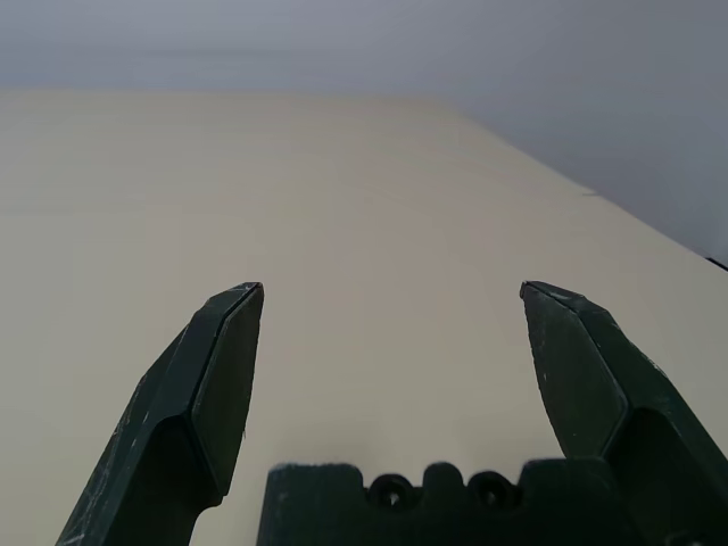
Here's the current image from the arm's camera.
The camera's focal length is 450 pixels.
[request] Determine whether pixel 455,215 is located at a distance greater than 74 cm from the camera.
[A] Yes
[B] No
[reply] [B]
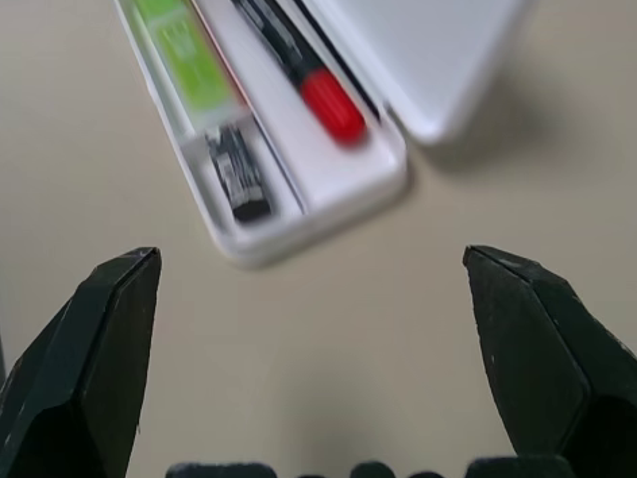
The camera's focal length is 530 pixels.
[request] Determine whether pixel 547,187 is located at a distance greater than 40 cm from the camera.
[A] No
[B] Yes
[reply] [A]
